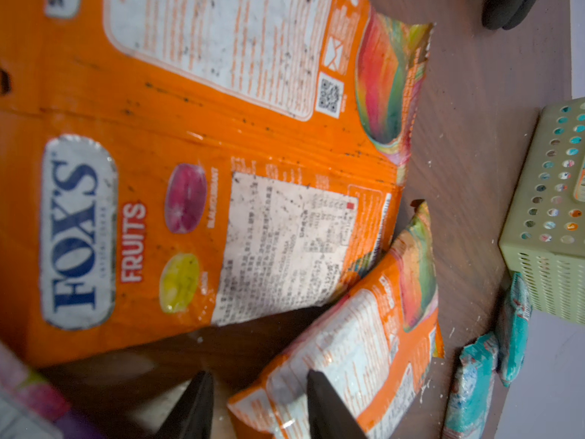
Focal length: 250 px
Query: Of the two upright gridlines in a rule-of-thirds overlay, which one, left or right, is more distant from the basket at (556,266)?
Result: left
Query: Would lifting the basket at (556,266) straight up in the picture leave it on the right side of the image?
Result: yes
